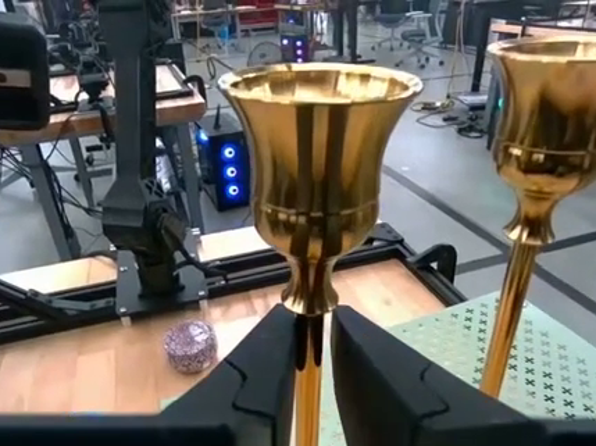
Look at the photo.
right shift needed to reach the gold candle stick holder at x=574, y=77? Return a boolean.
True
